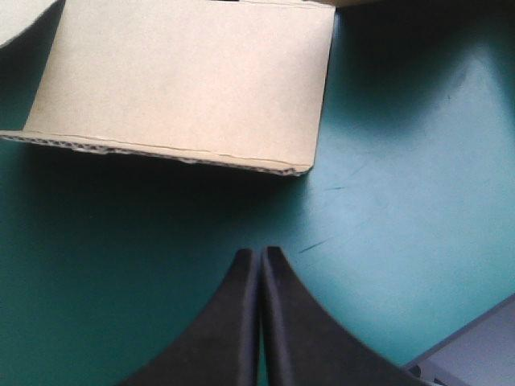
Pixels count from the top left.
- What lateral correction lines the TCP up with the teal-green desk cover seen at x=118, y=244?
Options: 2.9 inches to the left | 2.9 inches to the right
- 2.9 inches to the left
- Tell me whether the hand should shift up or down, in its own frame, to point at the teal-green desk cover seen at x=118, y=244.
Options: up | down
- down
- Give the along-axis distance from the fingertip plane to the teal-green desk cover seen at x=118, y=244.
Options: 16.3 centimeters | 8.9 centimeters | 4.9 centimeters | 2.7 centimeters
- 8.9 centimeters
